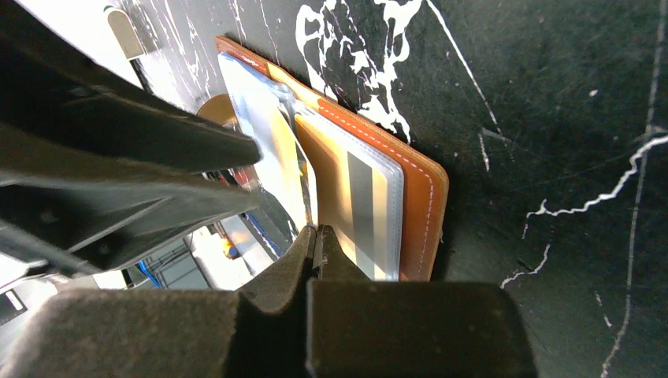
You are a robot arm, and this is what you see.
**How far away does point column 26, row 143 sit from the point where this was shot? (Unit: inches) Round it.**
4 inches.

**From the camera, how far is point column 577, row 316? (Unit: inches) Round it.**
3 inches.

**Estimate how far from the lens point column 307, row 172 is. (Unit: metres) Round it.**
0.15 metres.

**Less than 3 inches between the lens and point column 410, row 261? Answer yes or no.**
No.

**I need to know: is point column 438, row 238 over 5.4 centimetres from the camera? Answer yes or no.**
Yes.

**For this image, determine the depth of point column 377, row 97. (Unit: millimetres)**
104 millimetres.

